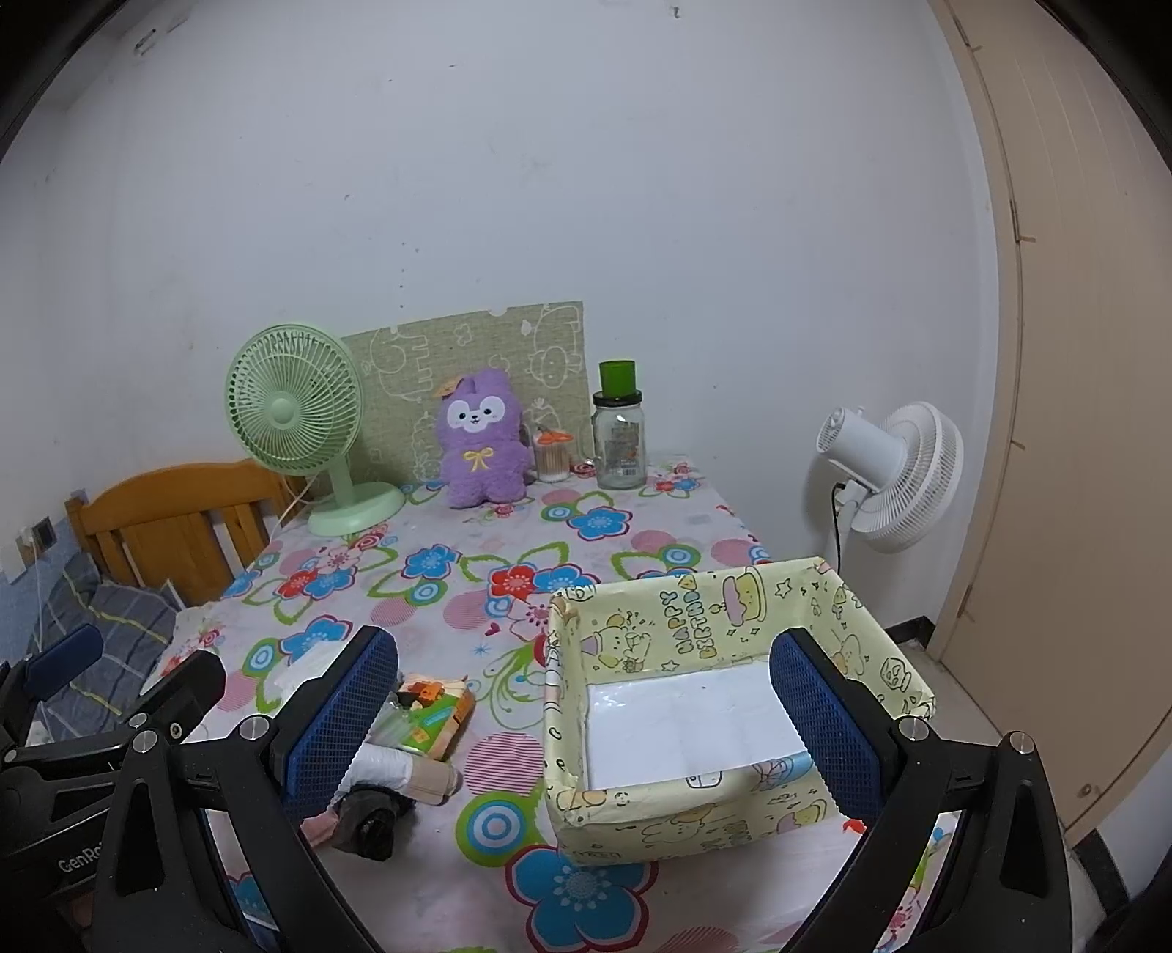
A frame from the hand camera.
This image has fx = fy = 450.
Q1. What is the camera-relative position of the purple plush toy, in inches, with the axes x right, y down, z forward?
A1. -6.1, -4.3, 25.5

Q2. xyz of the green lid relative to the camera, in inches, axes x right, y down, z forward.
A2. 1.9, -7.0, 24.0

